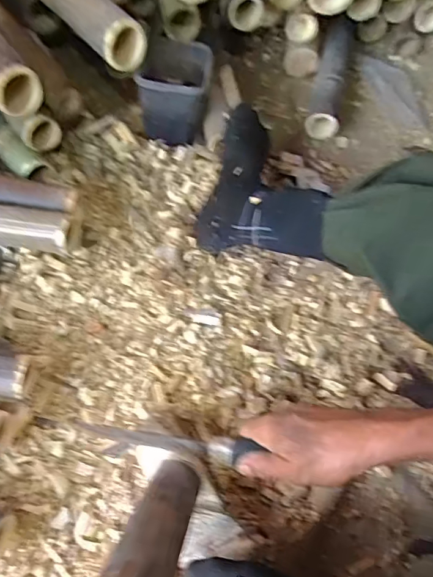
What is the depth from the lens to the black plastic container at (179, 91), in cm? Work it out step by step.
Edges: (172, 38), (172, 147)
Physical size across the line of sight ≈ 18.1 cm
Apparent size = 147 − 38 = 109 px
Focal length ≈ 470 px
Distance from the camera = focal length × physical size ÷ apparent size = 470 × 18.1 ÷ 109 = 78.0 cm
